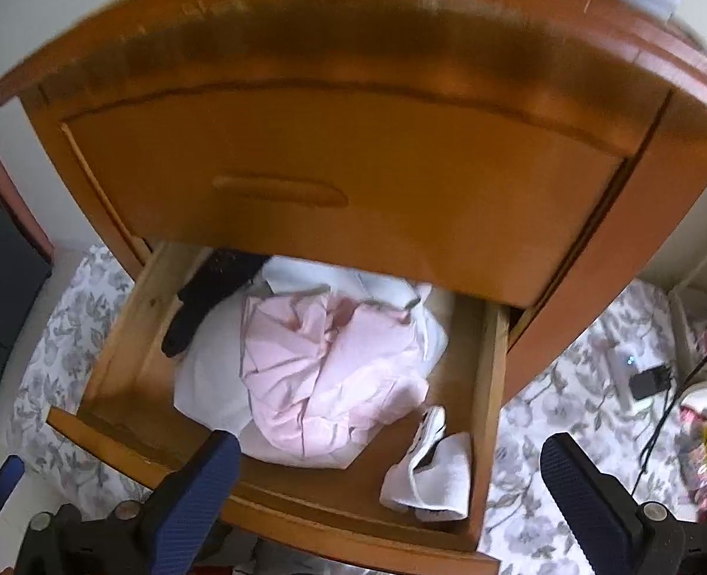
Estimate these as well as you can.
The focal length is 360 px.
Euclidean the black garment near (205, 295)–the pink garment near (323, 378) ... 157 millimeters.
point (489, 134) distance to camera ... 153 millimeters.
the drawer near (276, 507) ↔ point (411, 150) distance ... 229 millimeters.
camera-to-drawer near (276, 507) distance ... 201 millimeters.
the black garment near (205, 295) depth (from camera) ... 340 millimeters.
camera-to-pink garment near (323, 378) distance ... 268 millimeters.
